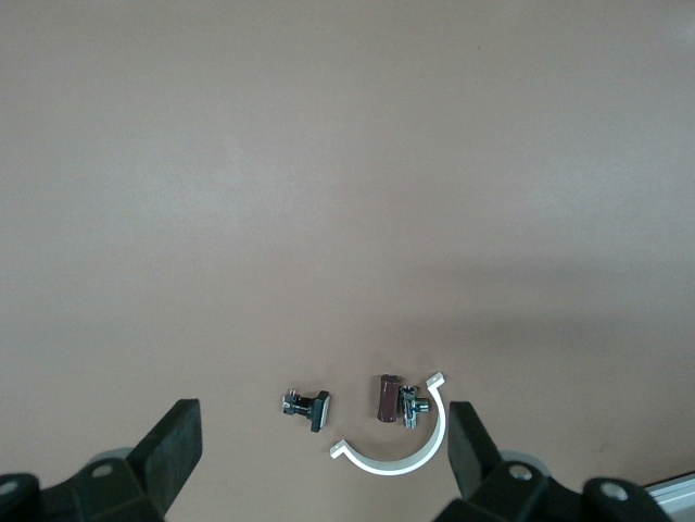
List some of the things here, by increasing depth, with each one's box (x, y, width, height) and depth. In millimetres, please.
1. black metal connector: [400, 386, 30, 42], 604 mm
2. white curved plastic part: [330, 373, 116, 103], 613 mm

